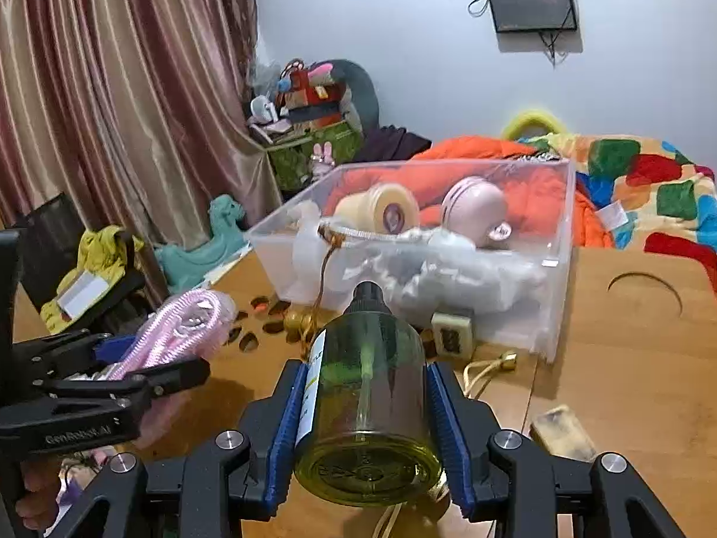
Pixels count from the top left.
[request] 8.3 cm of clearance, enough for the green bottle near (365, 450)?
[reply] Yes
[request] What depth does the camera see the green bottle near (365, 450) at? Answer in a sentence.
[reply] The camera sees the green bottle near (365, 450) at a depth of 8.3 cm.
